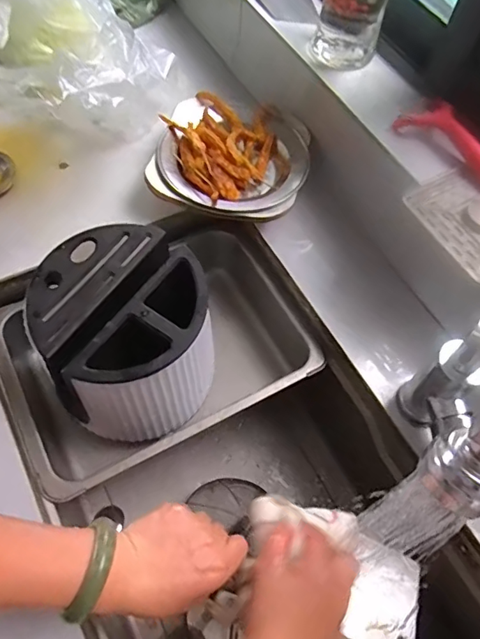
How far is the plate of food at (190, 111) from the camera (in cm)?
65.1
